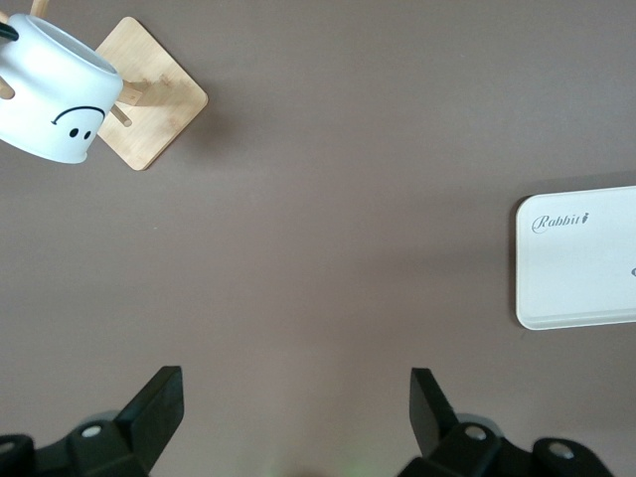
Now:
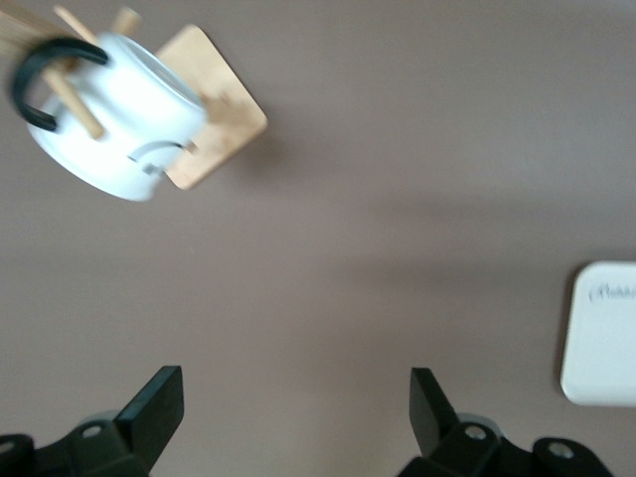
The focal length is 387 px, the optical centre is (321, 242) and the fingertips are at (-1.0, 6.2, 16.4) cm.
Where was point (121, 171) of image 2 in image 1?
[47, 135]
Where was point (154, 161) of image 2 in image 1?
[78, 125]
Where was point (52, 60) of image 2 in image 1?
out of view
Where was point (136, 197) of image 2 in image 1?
[70, 160]
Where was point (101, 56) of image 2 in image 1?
[13, 32]
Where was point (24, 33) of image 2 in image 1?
out of view
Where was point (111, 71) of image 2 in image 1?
[22, 45]
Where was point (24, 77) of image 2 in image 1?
out of view
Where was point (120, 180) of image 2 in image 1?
[47, 142]
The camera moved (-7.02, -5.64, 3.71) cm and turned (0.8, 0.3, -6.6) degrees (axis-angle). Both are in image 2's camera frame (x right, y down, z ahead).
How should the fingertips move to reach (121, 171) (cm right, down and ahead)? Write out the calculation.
In image 1: (47, 135)
Lens distortion: small
Corrected for the turn = (47, 135) rotated by (-0.8, -0.3, 6.6) degrees = (59, 110)
Parallax in x = 59 - 121 = -62 px
Pixels from centre = 59 - 321 = -262 px
Depth = (focal length × move right - pixels from centre × move ahead) / parallax = (387 × (-7.02) - (-262) × 3.71) / (-62) = (-2716.74 - (-972.02)) / (-62) = -1744.72 / (-62) = 28.1 cm
Right of the camera ≈ -14.6 cm
Down from the camera ≈ -5.3 cm
From the fingertips = (right, down, depth) - fingertips = (-14.6, -5.3, 28.1) - (-1.0, 6.2, 16.4) = (-13.6, -11.5, 11.7) cm
Between the fingers? no
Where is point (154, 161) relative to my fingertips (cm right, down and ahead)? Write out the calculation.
In image 1: (78, 125)
Lens distortion: small
Corrected for the turn = (78, 125) rotated by (-0.8, -0.3, 6.6) degrees = (91, 103)
Parallax in x = 91 - 154 = -63 px
Pixels from centre = 91 - 321 = -230 px
Depth = (focal length × move right - pixels from centre × move ahead) / parallax = (387 × (-7.02) - (-230) × 3.71) / (-63) = (-2716.74 - (-853.3)) / (-63) = -1863.44 / (-63) = 29.6 cm
Right of the camera = (x - centre x) × depth / focal length = (154 - 321) × 29.6 / 387 = -12.8 cm
Down from the camera = (y - centre y) × depth / focal length = (161 - 242) × 29.6 / 387 = -6.2 cm
From the fingertips = (right, down, depth) - fingertips = (-12.8, -6.2, 29.6) - (-1.0, 6.2, 16.4) = (-11.8, -12.4, 13.2) cm
Between the fingers? no
